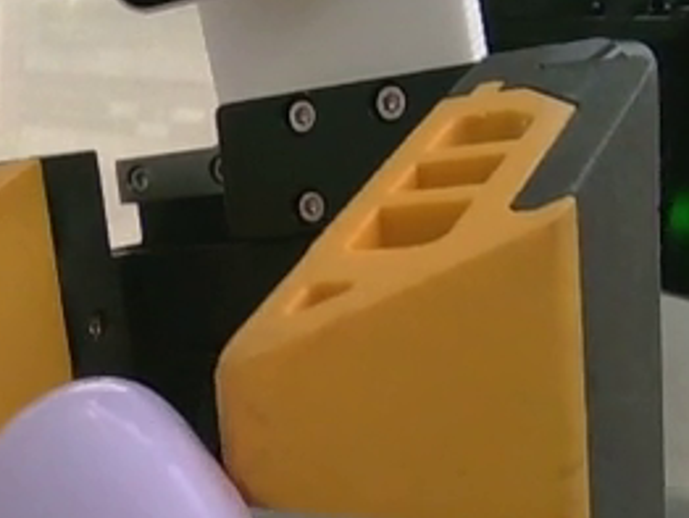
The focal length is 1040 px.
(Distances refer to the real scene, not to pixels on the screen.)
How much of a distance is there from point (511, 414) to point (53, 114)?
803mm

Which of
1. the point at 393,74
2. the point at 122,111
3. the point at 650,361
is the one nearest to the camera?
the point at 650,361

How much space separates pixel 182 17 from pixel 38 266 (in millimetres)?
684

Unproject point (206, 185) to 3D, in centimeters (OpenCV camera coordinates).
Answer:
(-2.6, -1.4, 19.7)

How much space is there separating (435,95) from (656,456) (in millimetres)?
67

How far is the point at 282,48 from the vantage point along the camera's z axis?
187 millimetres

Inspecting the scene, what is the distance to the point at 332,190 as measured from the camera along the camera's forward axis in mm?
175

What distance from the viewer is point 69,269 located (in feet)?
0.594

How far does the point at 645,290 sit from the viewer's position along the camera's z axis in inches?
4.86

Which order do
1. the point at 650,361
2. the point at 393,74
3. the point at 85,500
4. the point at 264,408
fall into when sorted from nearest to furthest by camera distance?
the point at 85,500 < the point at 264,408 < the point at 650,361 < the point at 393,74

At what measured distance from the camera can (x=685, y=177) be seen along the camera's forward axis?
0.265 metres

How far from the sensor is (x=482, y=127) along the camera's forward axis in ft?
0.437

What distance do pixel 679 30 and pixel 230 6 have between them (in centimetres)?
11.2

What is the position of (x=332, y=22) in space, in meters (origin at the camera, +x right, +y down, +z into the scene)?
(-0.003, -0.039, 0.184)

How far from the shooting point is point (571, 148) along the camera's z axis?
0.115 metres

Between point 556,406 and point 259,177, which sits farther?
point 259,177

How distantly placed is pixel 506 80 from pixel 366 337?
0.196 feet

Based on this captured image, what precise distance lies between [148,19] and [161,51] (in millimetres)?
26

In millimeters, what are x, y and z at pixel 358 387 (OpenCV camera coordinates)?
(1, 12, 98)

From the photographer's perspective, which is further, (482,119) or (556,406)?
(482,119)

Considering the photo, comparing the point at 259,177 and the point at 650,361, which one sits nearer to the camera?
the point at 650,361

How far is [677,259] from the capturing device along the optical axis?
26.6 cm

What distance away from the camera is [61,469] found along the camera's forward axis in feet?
0.240
